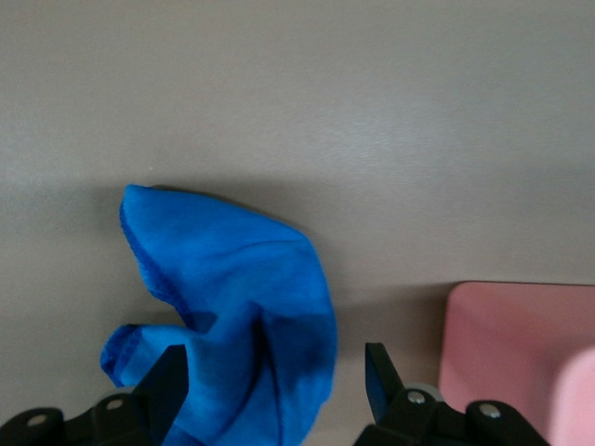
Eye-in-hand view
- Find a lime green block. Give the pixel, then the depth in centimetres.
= Lime green block not visible.
- What's the distance between the surface at (346, 298) and the cloth located at (233, 308) (centimetres)?
= 6.9
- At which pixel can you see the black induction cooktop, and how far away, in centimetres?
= Can't see any black induction cooktop.
